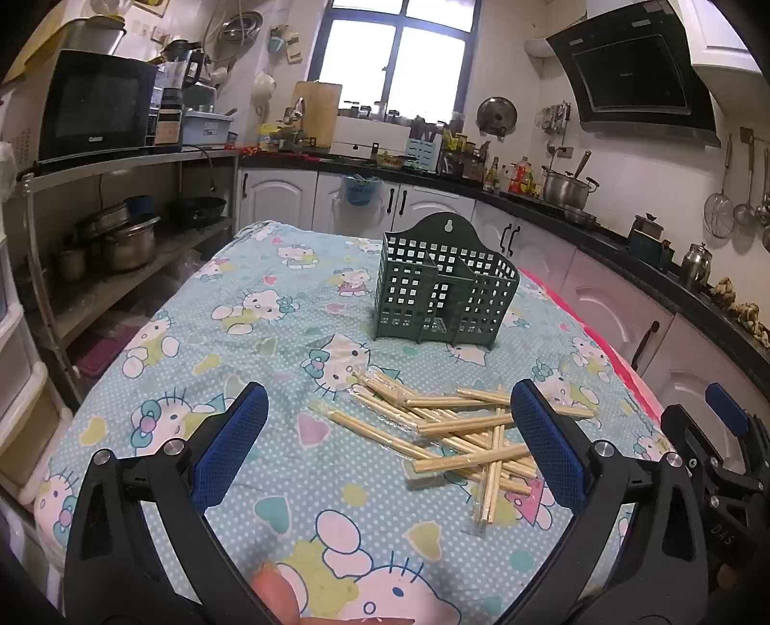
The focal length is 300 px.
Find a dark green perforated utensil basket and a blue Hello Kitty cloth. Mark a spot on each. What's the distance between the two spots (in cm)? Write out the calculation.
Dark green perforated utensil basket: pixel (442, 287), depth ≈ 37.8 cm
Blue Hello Kitty cloth: pixel (362, 539), depth ≈ 15.6 cm
Offset across the image ≈ 20.4 cm
Depth offset = 37.8 − 15.6 = 22.2 cm
Total distance = √(offset across the image² + depth offset²) = √(20.4² + 22.2²) = 30.1 cm
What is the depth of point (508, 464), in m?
0.221
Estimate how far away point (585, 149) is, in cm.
123.2
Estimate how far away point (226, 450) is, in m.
0.074
